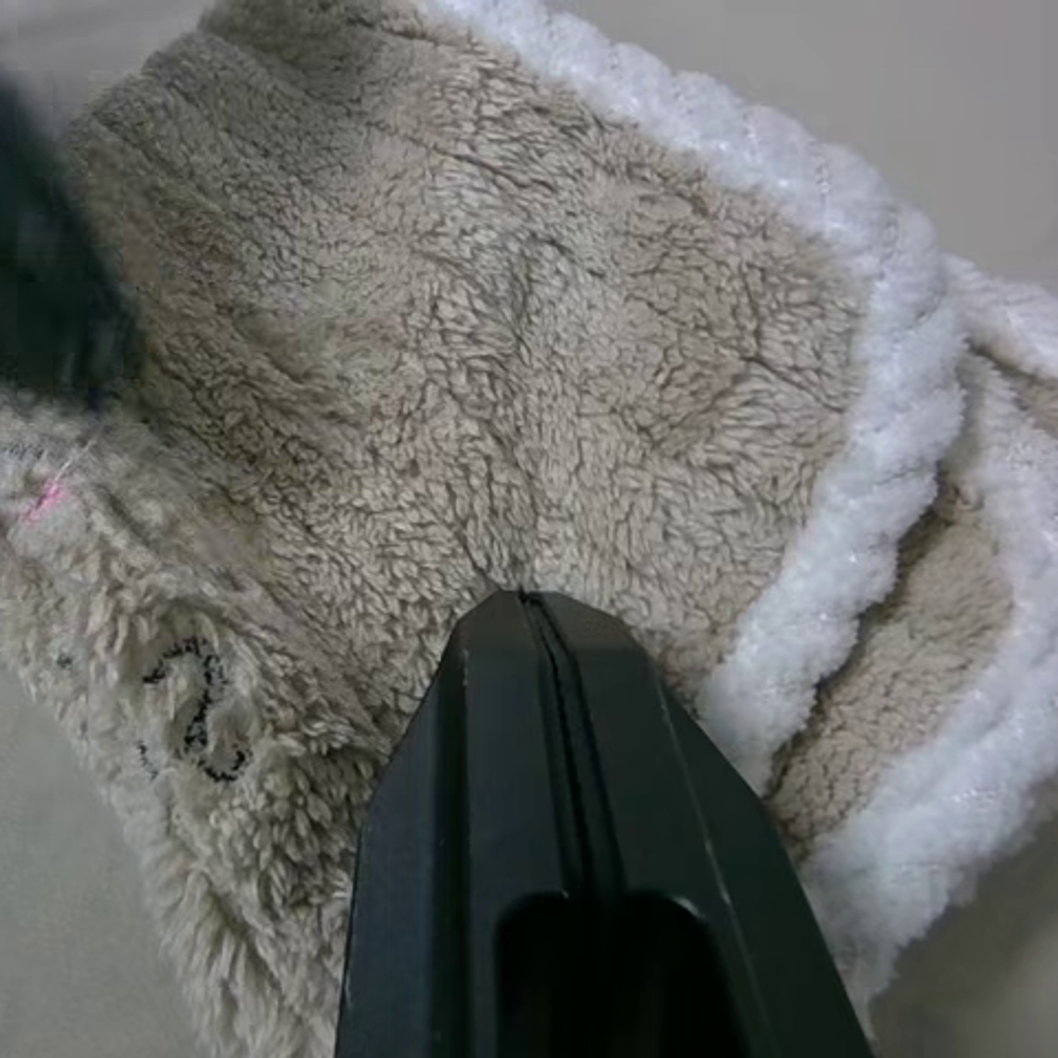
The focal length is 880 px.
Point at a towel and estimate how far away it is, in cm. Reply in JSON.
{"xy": [516, 309], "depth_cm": 11.0}
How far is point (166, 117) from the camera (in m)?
0.13
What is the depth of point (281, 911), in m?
0.08
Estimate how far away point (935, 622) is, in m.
0.09
